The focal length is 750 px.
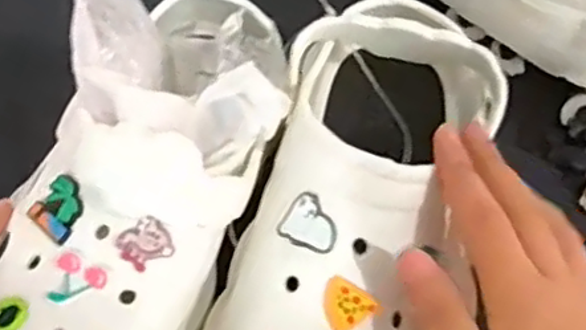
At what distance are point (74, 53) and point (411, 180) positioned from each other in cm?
15.5

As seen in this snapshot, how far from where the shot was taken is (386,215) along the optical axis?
33.4 cm

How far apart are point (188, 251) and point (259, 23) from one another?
13.4 centimetres

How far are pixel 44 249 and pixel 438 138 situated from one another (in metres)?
0.182

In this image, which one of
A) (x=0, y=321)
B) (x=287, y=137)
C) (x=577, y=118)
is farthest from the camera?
(x=577, y=118)

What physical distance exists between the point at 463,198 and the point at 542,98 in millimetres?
195

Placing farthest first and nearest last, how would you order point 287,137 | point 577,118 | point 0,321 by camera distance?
point 577,118 > point 287,137 > point 0,321

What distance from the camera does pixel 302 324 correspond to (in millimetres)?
320

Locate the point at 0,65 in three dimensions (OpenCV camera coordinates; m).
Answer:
(-0.182, -0.062, 0.451)

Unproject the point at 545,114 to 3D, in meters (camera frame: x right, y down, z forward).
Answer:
(0.154, -0.030, 0.484)

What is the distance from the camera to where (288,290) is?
0.326m

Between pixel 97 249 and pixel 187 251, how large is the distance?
0.041 m

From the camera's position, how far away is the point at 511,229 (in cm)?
31.3

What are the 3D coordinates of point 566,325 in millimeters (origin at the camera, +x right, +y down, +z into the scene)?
(103, 61, 296)

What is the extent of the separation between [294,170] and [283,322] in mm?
70

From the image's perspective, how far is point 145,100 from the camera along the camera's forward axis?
314mm

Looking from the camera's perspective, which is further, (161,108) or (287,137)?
(287,137)

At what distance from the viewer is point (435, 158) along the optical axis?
1.095 feet

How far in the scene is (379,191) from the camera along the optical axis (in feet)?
1.093

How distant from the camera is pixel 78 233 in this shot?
329 millimetres

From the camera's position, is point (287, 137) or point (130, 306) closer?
point (130, 306)

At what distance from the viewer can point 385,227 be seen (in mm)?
333
